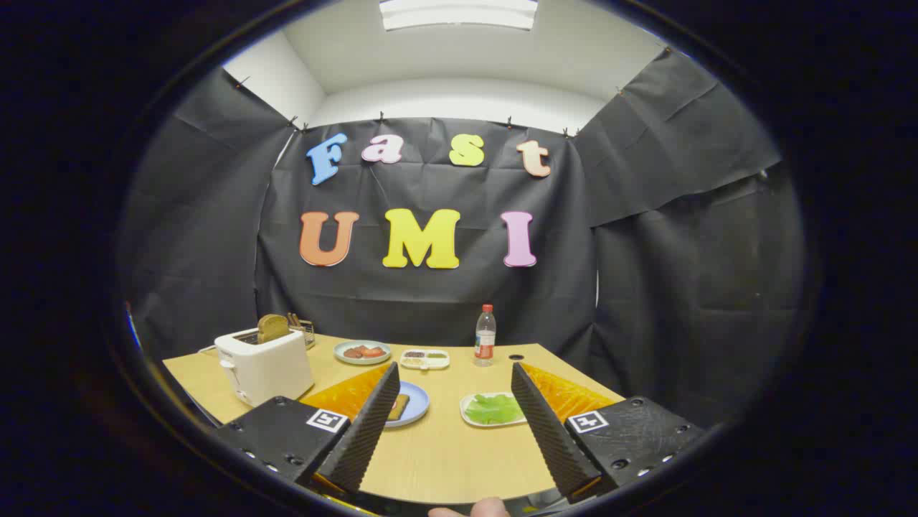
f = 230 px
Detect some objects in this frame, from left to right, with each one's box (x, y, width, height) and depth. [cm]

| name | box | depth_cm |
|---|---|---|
| orange letter | [300, 212, 59, 54] | 98.0 |
| yellow letter | [382, 208, 78, 61] | 108.7 |
| blue plate | [385, 381, 45, 47] | 40.4 |
| yellow letter | [449, 134, 36, 33] | 112.2 |
| green lettuce | [465, 394, 59, 30] | 37.4 |
| plastic bottle | [474, 304, 22, 63] | 69.1 |
| orange letter | [516, 140, 35, 37] | 113.2 |

